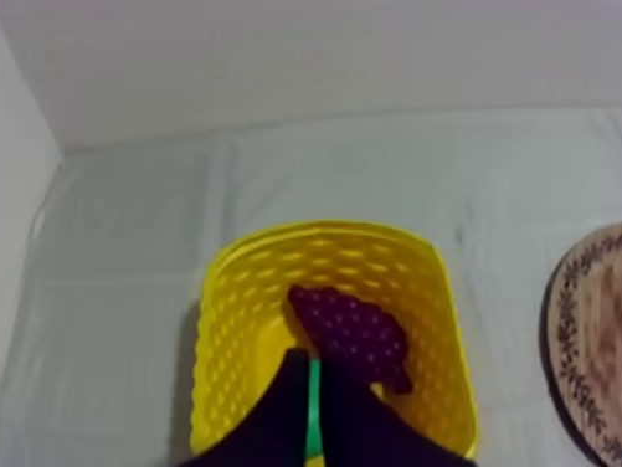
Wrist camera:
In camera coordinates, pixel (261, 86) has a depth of 60cm.
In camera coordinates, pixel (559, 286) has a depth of 44cm.
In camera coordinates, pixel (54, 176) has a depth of 63cm.
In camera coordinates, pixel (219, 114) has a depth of 63cm.
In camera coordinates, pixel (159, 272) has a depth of 51cm.
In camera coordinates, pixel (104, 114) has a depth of 61cm.
